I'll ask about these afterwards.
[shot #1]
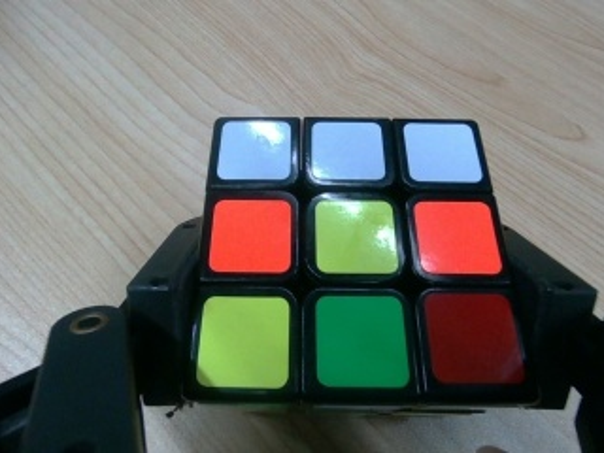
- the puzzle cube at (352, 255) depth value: 6.6 cm
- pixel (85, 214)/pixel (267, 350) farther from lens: Pixel (85, 214)
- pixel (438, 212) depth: 7.1 cm
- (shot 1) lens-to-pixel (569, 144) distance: 17.0 cm
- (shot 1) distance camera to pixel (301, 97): 17.2 cm
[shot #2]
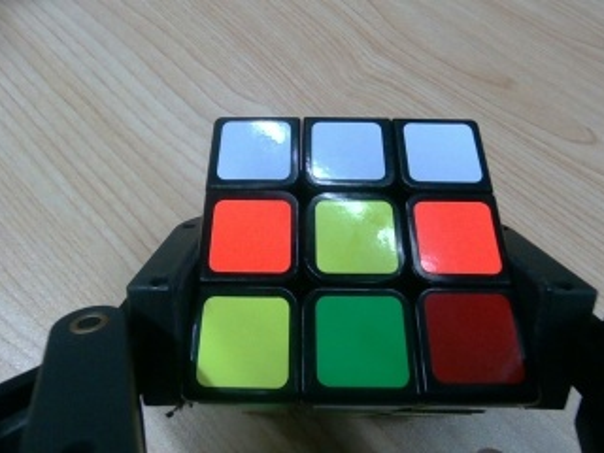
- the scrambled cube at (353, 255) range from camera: 7.3 cm
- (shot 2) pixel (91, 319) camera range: 6.7 cm
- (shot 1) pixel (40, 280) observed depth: 12.8 cm
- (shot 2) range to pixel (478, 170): 8.1 cm
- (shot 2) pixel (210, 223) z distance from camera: 7.6 cm
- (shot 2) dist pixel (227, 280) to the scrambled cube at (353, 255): 2.3 cm
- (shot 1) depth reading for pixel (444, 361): 6.1 cm
